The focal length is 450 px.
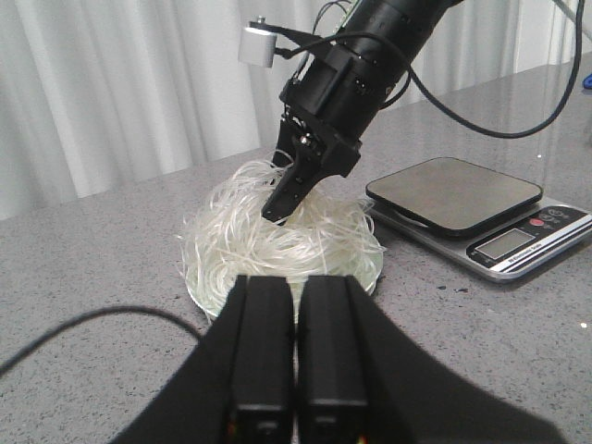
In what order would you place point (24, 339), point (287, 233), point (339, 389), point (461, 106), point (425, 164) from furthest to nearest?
point (461, 106) > point (425, 164) > point (24, 339) > point (287, 233) > point (339, 389)

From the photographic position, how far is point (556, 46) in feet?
3.73

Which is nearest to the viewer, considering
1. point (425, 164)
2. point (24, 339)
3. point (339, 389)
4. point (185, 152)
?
point (339, 389)

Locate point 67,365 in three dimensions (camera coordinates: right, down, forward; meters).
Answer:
(-0.186, 0.133, 0.371)

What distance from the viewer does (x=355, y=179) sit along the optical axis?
63.1cm

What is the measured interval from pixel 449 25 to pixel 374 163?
46.5 centimetres

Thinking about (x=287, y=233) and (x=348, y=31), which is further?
(x=287, y=233)

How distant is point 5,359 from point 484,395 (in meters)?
0.44

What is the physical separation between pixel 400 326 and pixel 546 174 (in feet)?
1.10

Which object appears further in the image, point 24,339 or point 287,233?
point 24,339

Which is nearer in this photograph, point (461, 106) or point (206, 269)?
point (206, 269)

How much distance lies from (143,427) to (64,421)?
0.32 meters

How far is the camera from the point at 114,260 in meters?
0.52

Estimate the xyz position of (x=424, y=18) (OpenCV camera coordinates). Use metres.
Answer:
(0.089, -0.127, 0.319)

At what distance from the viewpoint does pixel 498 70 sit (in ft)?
3.55

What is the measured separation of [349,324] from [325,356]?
1.2 centimetres

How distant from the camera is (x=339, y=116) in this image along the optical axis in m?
0.33

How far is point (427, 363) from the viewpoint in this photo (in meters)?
0.08

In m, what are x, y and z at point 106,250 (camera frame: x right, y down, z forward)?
(-0.225, 0.058, 0.542)

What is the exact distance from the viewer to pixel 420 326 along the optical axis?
35.7 centimetres

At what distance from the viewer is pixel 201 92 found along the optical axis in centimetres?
76.4

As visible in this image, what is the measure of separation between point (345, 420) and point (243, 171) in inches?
13.49

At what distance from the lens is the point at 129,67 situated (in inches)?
27.15
